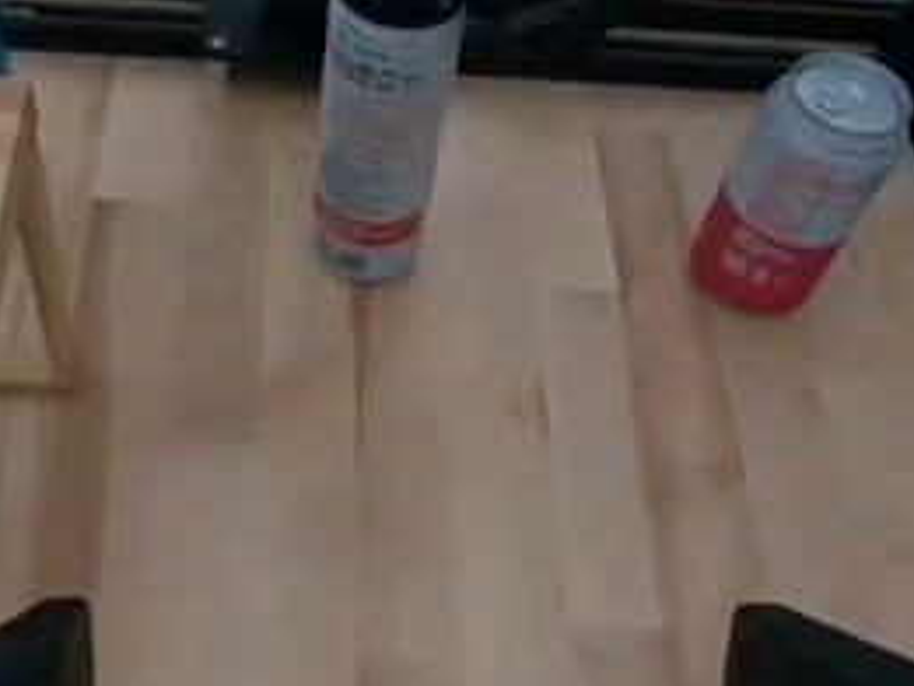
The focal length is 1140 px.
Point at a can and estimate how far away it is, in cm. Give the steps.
Pixel: (828, 141)
Opposite edges: (722, 296), (875, 61)
Size in pixels = sqrt((875 - 722)^2 + (296 - 61)^2) = 280 px
True size ≈ 12.6 cm
Depth = focal length * true size / size in pixels = 1140 * 12.6 / 280 = 51.3 cm
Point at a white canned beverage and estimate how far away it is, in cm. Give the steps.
Pixel: (400, 1)
Opposite edges: (325, 112), (443, 125)
Size in pixels = sqrt((443 - 325)^2 + (125 - 112)^2) = 119 px
True size ≈ 5.2 cm
Depth = focal length * true size / size in pixels = 1140 * 5.2 / 119 = 49.8 cm
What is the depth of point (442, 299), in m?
0.576
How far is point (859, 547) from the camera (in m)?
0.516
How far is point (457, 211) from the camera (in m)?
0.611
